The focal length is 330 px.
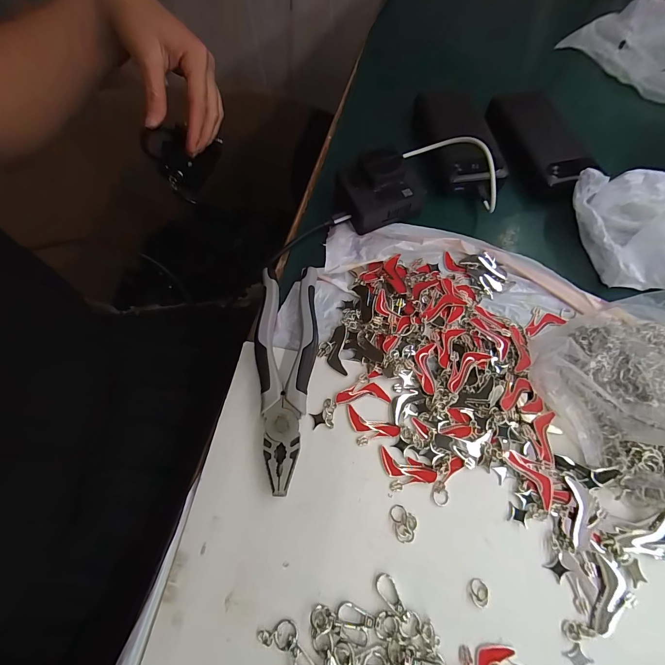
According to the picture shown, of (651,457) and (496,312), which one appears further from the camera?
(496,312)

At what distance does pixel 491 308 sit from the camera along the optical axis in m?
0.319

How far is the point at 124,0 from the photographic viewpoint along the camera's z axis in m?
0.281

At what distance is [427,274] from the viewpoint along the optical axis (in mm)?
330

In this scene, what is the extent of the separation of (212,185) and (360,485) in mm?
913

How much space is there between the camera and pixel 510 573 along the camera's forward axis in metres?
0.234

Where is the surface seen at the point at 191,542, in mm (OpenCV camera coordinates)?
(-104, 155, 243)

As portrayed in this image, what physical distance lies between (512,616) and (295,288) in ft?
0.996

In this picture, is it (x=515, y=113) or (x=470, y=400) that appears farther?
(x=515, y=113)

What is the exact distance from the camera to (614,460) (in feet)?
0.801

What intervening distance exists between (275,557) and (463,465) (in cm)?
15.8

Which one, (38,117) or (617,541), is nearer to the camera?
(617,541)

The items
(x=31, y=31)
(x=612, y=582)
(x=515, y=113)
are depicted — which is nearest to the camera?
(x=612, y=582)

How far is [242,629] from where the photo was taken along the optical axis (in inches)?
8.78

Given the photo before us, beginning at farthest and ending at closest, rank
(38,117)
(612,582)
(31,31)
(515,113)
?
(515,113) → (38,117) → (31,31) → (612,582)

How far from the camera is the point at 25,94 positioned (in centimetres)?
32.8

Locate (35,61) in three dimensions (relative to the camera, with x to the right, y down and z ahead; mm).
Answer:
(-284, -259, 314)

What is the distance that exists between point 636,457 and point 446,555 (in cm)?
15.5

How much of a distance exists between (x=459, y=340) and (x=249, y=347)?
19.4cm

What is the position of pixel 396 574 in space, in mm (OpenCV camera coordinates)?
(45, 172, 233)

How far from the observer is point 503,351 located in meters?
0.294

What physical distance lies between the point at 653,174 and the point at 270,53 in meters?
0.899

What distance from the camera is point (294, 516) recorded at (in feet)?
0.820
